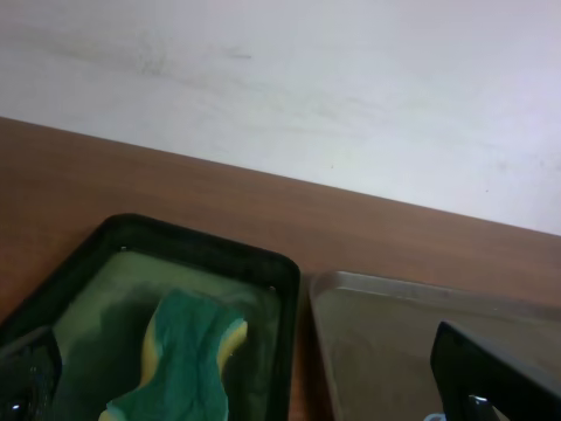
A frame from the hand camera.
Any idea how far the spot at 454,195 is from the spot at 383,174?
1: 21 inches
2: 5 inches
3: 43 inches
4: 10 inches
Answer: 2
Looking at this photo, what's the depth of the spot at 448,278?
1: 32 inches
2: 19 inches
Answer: 2
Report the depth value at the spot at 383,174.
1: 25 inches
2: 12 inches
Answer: 1
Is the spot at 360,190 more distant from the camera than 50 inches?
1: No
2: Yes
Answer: 1
